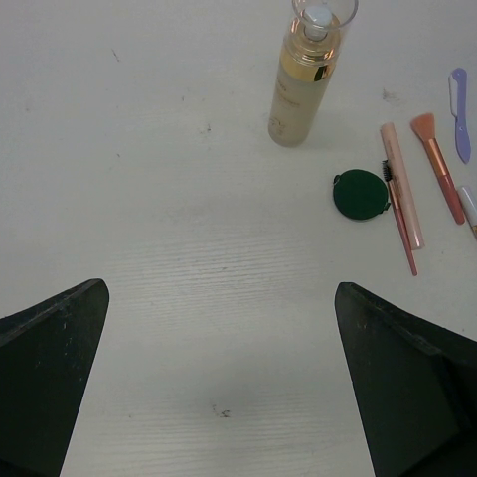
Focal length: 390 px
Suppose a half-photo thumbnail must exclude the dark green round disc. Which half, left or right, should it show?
left
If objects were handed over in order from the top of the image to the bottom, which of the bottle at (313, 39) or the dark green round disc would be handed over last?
the dark green round disc
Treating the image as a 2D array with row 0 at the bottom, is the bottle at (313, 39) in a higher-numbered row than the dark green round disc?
yes
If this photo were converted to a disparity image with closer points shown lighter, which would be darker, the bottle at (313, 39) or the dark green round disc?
the dark green round disc
